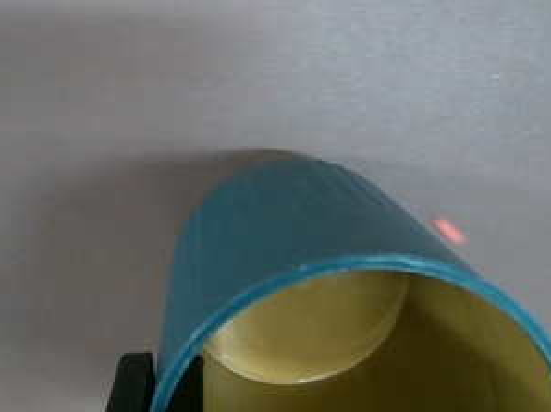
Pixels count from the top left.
- Based on this photo, what's the distance between pixel <2, 19> and the round teal cup at <315, 224> (meters)?
= 0.132
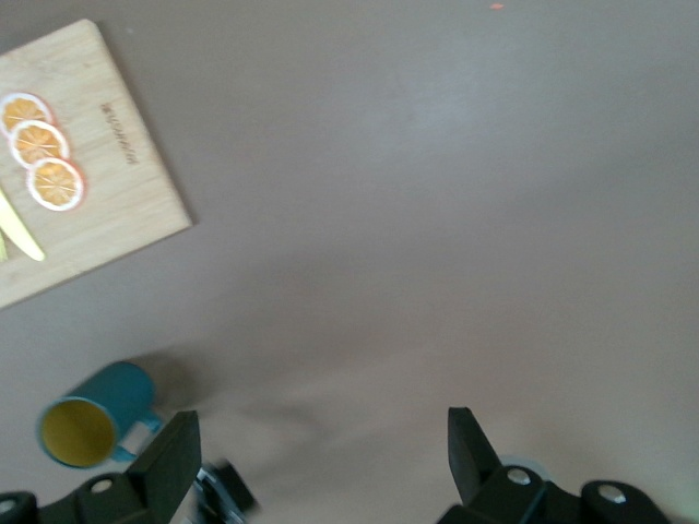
- Based on this photo, what's the distance between the cup at <94, 420> and pixel <272, 112> (meters)?
= 0.414
